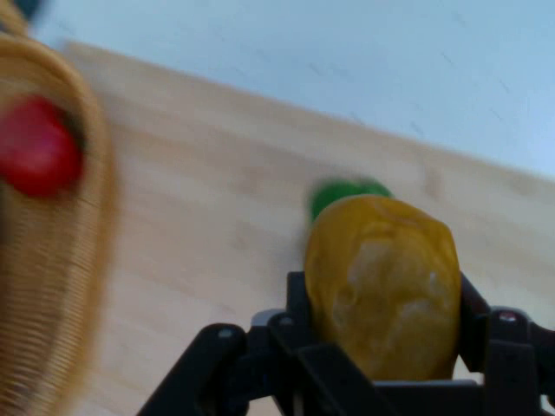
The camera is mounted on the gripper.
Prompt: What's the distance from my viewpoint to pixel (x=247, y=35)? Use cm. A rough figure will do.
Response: 49 centimetres

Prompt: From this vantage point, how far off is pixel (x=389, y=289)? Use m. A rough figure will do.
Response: 0.15 metres

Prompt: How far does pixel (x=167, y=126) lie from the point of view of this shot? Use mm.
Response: 449 millimetres

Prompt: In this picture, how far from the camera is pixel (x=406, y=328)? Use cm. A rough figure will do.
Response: 14 centimetres

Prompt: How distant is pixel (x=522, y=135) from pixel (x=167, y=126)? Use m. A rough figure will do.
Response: 0.29 metres

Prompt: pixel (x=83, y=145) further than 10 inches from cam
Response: Yes

